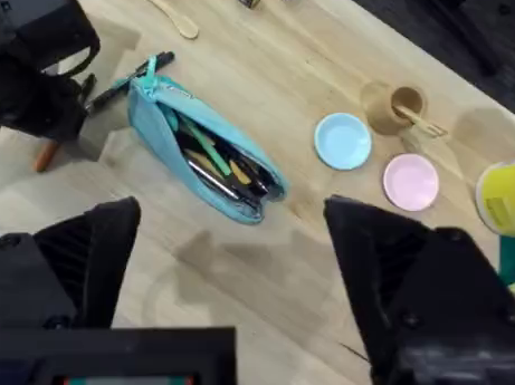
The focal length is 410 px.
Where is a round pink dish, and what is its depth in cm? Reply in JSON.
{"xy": [409, 174], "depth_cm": 56.6}
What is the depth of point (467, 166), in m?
0.584
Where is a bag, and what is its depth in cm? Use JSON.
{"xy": [193, 140], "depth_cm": 51.6}
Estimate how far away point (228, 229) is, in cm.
53.8
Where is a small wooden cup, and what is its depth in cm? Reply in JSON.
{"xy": [382, 95], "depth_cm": 54.3}
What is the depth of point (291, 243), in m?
0.544
